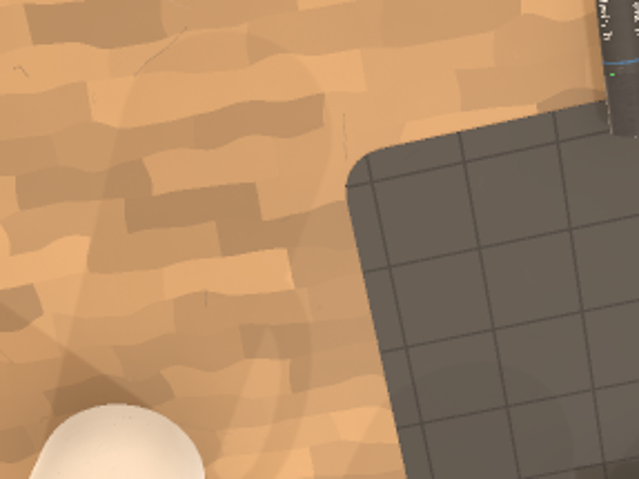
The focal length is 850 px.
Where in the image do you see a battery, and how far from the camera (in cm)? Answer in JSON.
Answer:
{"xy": [624, 59], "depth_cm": 28.0}

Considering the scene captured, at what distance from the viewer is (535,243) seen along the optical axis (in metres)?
0.317

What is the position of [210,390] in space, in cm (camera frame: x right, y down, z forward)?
(-4.3, 5.8, 33.3)

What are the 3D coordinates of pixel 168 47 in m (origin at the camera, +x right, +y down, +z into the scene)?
(-0.053, -0.066, 0.286)

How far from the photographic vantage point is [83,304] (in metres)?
0.318

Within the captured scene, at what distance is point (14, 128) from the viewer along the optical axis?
29.3 cm

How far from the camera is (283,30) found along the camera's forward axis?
0.285 meters

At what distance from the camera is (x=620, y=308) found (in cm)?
32.8

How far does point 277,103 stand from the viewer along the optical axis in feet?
0.966

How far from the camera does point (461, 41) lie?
290 millimetres

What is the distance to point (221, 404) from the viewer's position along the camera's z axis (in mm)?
335
